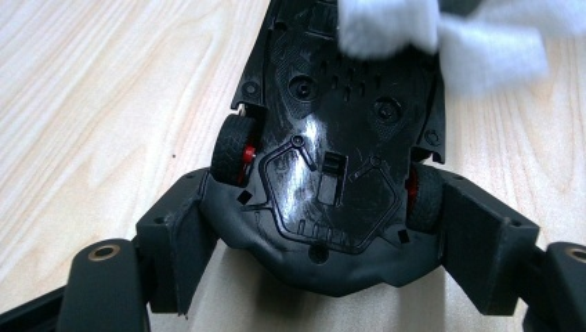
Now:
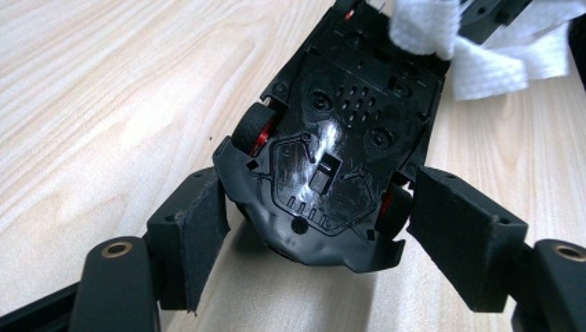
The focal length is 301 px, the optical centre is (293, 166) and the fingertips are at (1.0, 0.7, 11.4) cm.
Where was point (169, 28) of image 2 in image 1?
[124, 46]
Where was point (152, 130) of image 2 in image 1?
[115, 162]
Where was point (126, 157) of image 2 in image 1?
[94, 196]
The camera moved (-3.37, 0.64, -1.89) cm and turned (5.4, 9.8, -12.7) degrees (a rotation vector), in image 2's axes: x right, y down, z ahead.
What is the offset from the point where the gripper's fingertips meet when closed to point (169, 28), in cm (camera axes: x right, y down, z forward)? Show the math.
Match in image 1: (124, 46)
Lens distortion: small
With the camera's turn undone = (124, 46) rotated by (-5.4, -9.8, 12.7) degrees = (89, 25)
Parallax in x = 89 - 169 = -80 px
Pixels from centre = 89 - 293 = -204 px
Depth = (focal length * move right - pixels from centre * move ahead) / parallax = (301 * (-3.37) - (-204) * (-1.89)) / (-80) = (-1014.37 - 385.56) / (-80) = -1399.93 / (-80) = 17.5 cm
Right of the camera = (x - centre x) * depth / focal length = (169 - 293) * 17.5 / 301 = -7.2 cm
Down from the camera = (y - centre y) * depth / focal length = (28 - 166) * 17.5 / 301 = -8.0 cm
From the fingertips = (right, down, depth) - fingertips = (-7.2, -8.0, 17.5) - (1.0, 0.7, 11.4) = (-8.2, -8.7, 6.1) cm
Between the fingers? no
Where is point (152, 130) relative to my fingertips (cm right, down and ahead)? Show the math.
Match in image 1: (115, 162)
Lens distortion: small
With the camera's turn undone = (115, 162) rotated by (-5.4, -9.8, 12.7) degrees = (41, 141)
Parallax in x = 41 - 152 = -111 px
Pixels from centre = 41 - 293 = -252 px
Depth = (focal length * move right - pixels from centre * move ahead) / parallax = (301 * (-3.37) - (-252) * (-1.89)) / (-111) = (-1014.37 - 476.28) / (-111) = -1490.65 / (-111) = 13.4 cm
Right of the camera = (x - centre x) * depth / focal length = (152 - 293) * 13.4 / 301 = -6.3 cm
Down from the camera = (y - centre y) * depth / focal length = (130 - 166) * 13.4 / 301 = -1.6 cm
From the fingertips = (right, down, depth) - fingertips = (-6.3, -1.6, 13.4) - (1.0, 0.7, 11.4) = (-7.3, -2.3, 2.0) cm
Between the fingers? no
